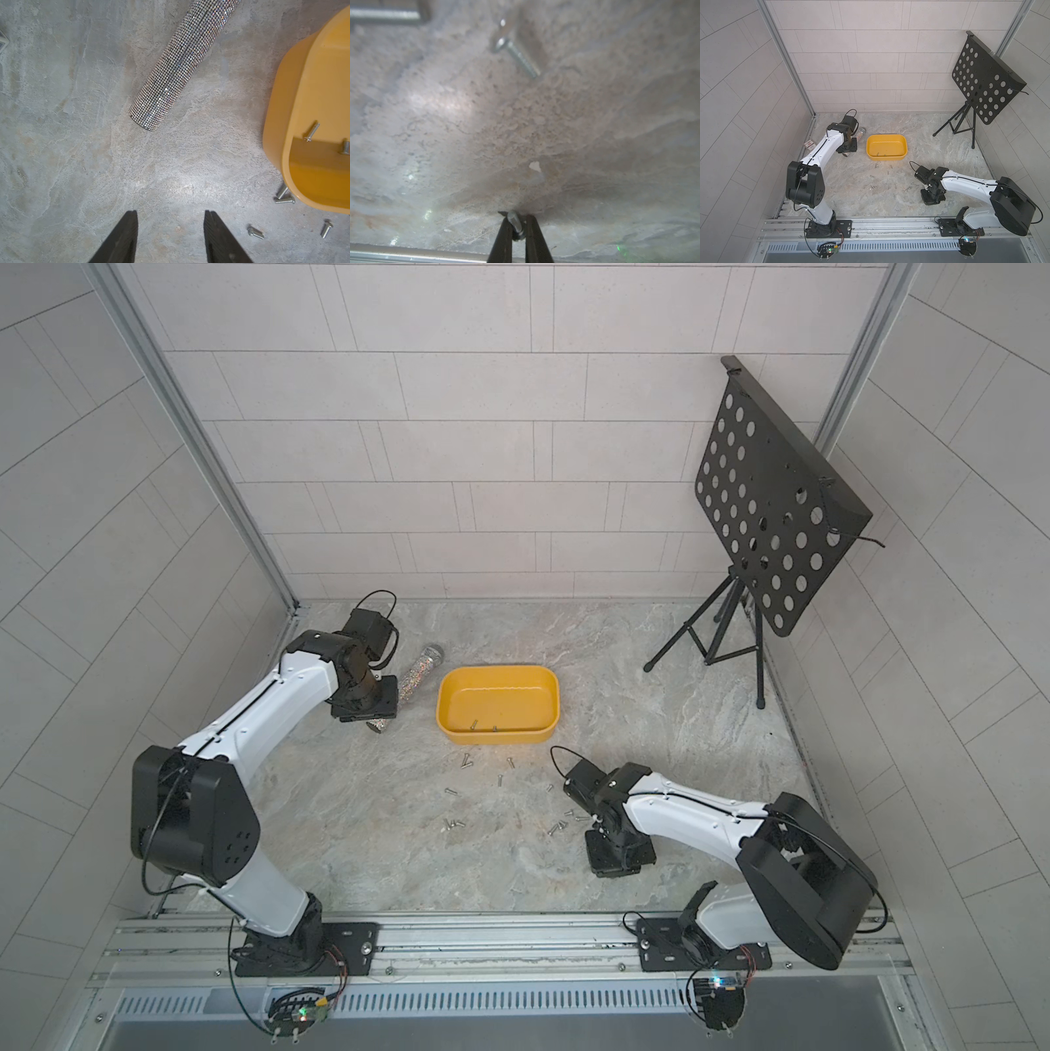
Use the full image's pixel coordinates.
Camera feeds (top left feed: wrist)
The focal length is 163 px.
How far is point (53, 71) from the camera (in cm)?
20.2
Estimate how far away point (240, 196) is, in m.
0.220
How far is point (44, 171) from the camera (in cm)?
22.9
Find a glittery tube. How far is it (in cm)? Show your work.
Location: (187, 54)
Endpoints: (175, 32), (206, 53)
Size in pixels = sqrt((206 - 175)**2 + (53 - 32)**2) = 37 px
Actual size ~ 3.6 cm
Distance from the camera = focal length * actual size / size in pixels = 163 * 3.6 / 37 = 15.9 cm
